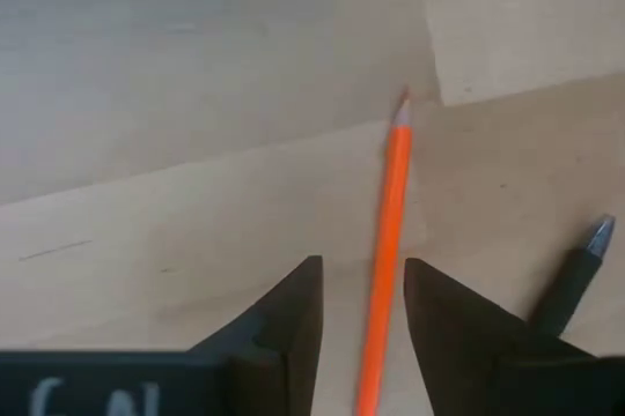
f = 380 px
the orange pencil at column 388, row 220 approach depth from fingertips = 2.9 cm.
